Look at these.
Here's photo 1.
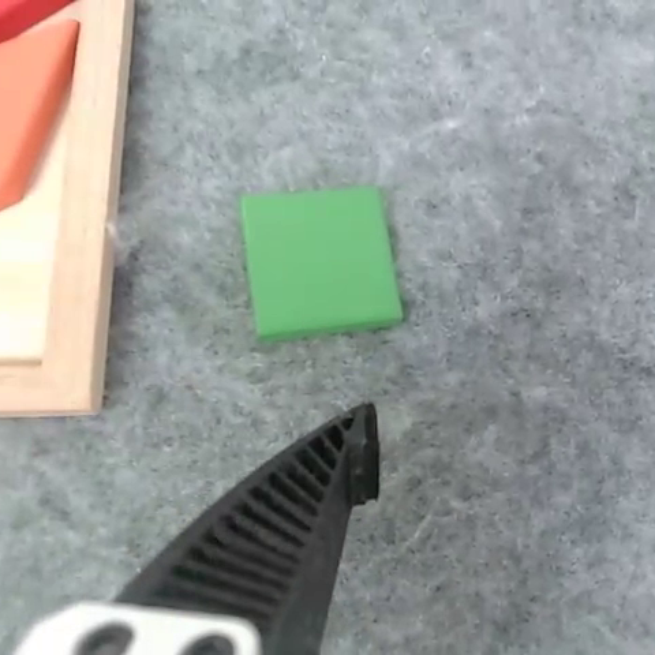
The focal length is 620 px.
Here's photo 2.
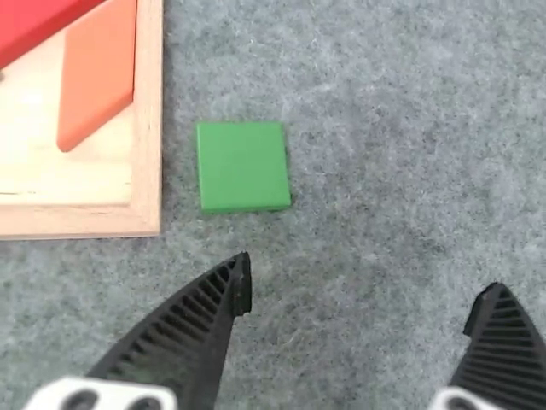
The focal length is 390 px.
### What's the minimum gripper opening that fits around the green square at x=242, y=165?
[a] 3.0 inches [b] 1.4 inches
b

